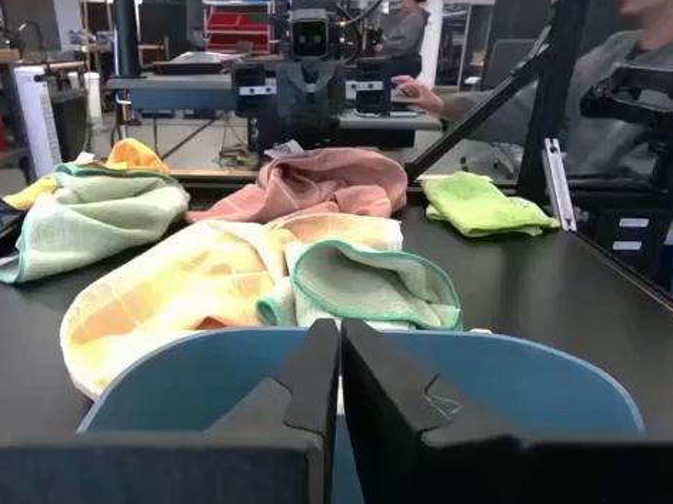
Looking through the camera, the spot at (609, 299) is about 49.0 centimeters away.
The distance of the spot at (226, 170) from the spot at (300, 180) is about 23.7 centimeters.
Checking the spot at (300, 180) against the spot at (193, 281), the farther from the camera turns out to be the spot at (300, 180).
